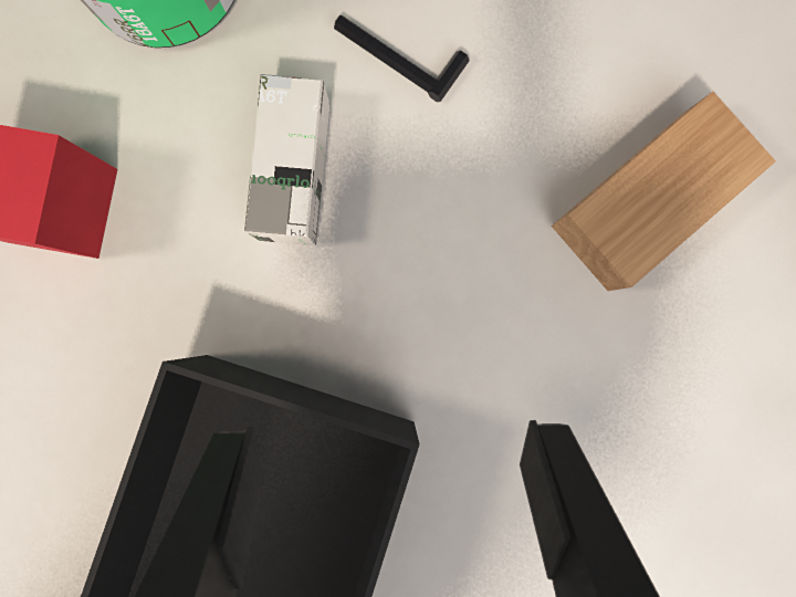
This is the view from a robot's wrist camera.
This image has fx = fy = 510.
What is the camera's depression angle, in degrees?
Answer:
87°
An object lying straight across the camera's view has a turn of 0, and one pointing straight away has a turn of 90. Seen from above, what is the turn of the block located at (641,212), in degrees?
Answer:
40°
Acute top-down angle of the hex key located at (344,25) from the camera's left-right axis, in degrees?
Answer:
35°
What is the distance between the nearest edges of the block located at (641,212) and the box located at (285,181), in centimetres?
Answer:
9.7 cm
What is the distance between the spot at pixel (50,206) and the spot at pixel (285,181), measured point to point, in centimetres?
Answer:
8.1 cm
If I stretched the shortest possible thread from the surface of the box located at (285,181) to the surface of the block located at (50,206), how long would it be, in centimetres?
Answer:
6.2 cm
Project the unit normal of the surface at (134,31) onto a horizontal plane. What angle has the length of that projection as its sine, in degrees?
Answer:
90°
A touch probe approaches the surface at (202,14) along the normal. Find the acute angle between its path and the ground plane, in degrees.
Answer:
0°
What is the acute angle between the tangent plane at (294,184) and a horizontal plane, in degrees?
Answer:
0°
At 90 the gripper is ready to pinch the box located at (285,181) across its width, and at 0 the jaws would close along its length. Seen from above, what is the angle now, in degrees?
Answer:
84°
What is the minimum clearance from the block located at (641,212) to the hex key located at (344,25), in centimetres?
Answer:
7.0 cm
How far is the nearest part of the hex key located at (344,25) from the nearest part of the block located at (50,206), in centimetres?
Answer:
10.8 cm
